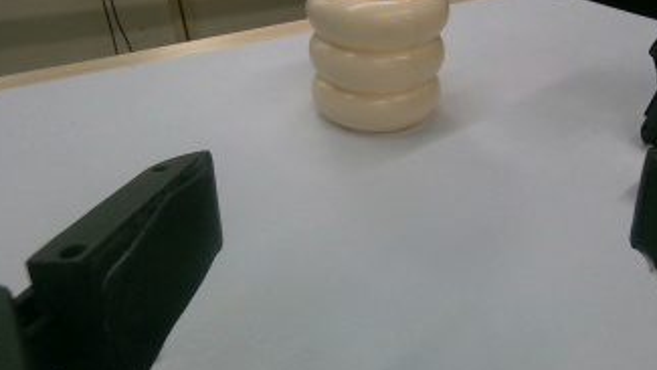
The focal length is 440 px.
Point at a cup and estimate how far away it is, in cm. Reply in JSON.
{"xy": [377, 45], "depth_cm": 28.8}
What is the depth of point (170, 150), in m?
0.31
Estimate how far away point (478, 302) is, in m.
0.21
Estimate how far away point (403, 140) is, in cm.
32.4
